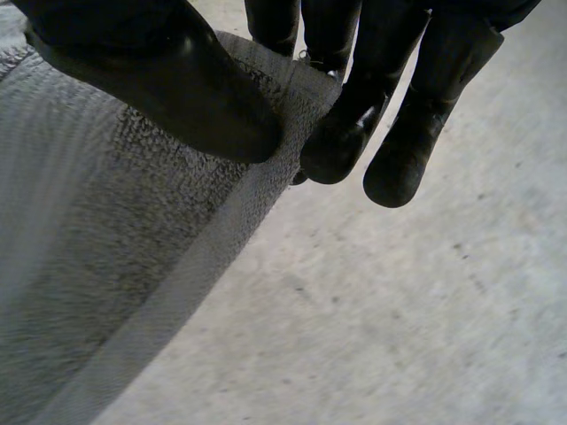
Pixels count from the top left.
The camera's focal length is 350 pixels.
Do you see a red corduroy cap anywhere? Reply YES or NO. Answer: NO
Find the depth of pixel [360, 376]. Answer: 552 mm
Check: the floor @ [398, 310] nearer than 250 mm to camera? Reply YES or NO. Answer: NO
